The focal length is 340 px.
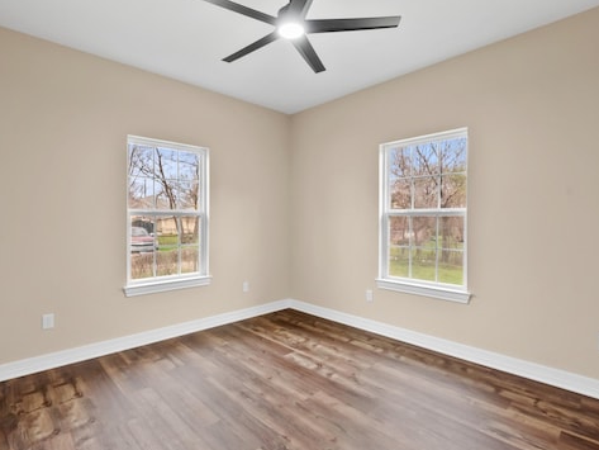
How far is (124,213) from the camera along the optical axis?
3141 millimetres

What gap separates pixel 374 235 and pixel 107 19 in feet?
10.2

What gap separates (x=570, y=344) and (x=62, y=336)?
4.01 metres

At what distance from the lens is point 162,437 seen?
1.89 m

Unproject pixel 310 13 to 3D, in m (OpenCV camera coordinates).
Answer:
(0.08, -1.56, 2.48)

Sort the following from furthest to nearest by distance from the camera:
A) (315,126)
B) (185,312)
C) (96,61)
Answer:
(315,126) > (185,312) > (96,61)

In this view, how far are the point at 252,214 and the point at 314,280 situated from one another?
1.17 m

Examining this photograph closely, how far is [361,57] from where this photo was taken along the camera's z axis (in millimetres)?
3095

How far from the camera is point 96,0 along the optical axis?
2225 millimetres

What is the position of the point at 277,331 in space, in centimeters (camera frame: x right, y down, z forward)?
(-25, 117, 370)

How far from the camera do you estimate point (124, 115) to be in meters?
3.14

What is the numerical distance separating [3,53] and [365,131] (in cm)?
334

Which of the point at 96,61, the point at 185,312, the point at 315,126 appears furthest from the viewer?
the point at 315,126

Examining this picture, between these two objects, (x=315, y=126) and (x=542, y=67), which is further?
(x=315, y=126)

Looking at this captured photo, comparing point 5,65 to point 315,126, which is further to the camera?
point 315,126

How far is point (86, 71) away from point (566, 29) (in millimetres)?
3878

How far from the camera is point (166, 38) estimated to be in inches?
107

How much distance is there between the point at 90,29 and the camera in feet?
8.37

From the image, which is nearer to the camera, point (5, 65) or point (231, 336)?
point (5, 65)

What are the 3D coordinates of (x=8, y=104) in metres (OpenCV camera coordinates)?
(-2.28, -0.94, 2.50)

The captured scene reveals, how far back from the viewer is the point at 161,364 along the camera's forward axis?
2824 millimetres

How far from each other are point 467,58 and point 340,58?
113 centimetres

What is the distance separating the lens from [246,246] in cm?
421
